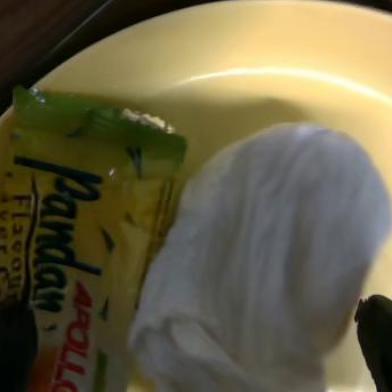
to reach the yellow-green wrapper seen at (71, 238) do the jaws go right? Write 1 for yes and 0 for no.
0

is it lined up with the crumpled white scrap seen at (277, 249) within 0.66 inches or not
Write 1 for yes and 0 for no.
0

